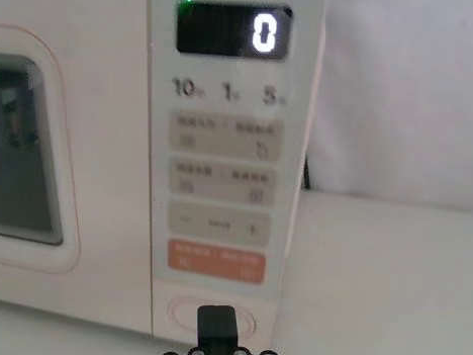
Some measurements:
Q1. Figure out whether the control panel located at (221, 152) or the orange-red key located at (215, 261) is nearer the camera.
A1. It looks like the control panel is nearer.

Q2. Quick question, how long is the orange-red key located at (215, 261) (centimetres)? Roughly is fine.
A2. Estimated 6 cm.

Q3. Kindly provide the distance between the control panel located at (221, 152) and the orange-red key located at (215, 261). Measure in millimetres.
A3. Straight line: 71 mm.

